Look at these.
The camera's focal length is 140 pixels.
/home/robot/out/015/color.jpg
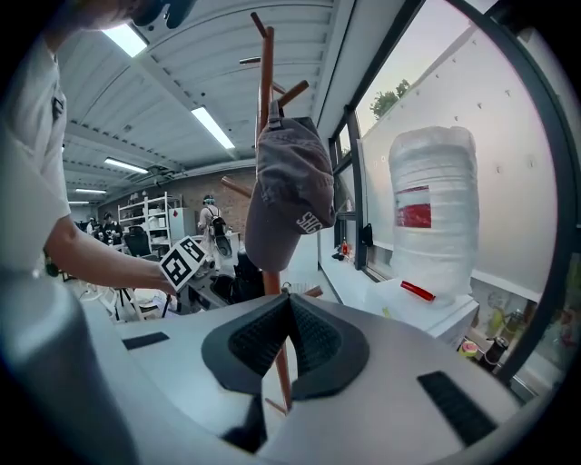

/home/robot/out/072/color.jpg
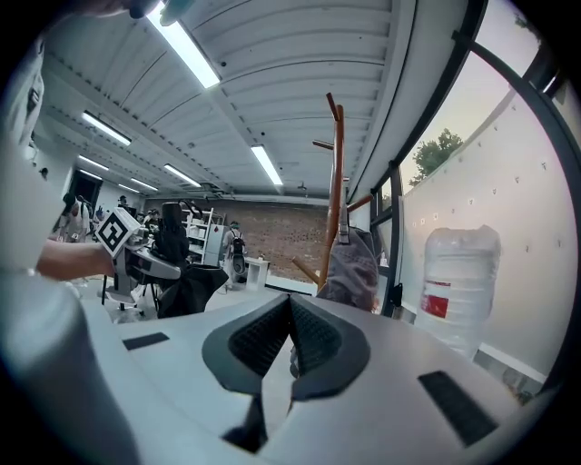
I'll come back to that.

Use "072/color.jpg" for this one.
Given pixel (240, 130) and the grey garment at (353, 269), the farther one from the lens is pixel (240, 130).
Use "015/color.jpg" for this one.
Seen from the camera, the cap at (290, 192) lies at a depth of 0.17 metres.
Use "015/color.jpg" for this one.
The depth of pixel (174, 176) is 3.30 metres.
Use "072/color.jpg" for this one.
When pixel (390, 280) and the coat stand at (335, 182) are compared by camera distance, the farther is pixel (390, 280).
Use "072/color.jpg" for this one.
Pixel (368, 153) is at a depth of 1.74 metres.
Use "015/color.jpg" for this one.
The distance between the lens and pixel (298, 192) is 0.16 metres.
